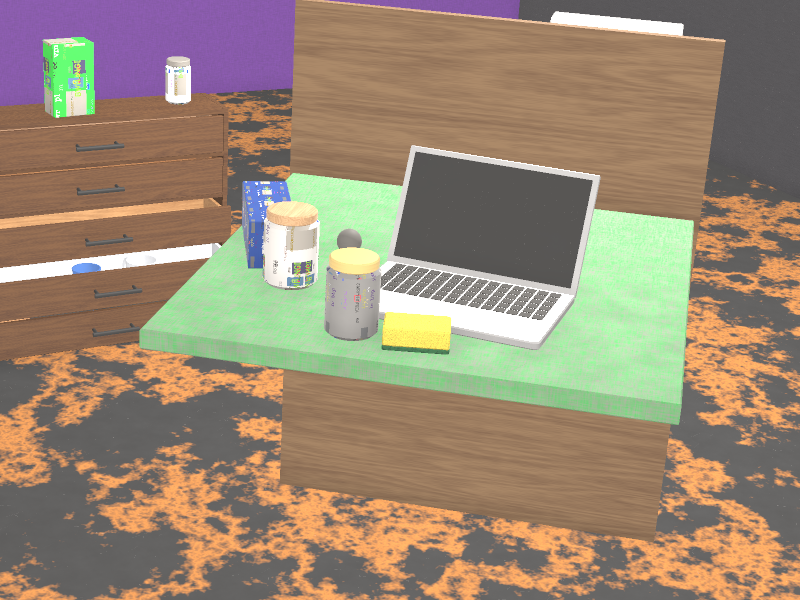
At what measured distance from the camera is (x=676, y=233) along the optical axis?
251.7 centimetres

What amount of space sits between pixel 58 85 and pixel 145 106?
239mm

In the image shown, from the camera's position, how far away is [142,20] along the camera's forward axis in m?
5.614

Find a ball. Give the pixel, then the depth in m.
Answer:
(349,239), 2.304 m

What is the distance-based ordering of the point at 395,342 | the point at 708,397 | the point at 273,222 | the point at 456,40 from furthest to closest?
the point at 708,397 → the point at 456,40 → the point at 273,222 → the point at 395,342

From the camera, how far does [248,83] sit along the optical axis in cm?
591.6

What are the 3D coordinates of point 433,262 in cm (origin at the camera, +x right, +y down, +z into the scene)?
(5.1, -5.7, 225.3)

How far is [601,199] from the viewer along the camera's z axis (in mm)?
2629

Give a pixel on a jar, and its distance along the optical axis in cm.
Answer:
[291, 245], 213.8 cm

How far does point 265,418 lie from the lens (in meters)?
3.244

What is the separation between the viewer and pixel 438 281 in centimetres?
220.3

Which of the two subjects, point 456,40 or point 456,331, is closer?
point 456,331

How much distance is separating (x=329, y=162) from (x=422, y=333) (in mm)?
808

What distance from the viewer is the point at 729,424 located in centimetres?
335.4

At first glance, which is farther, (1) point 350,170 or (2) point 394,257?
(1) point 350,170

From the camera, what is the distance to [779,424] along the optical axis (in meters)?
3.369

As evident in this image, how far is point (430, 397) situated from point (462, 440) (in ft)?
0.352

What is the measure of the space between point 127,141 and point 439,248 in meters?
1.438

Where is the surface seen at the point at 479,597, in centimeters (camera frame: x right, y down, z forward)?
(14.3, 53.4, 263.9)
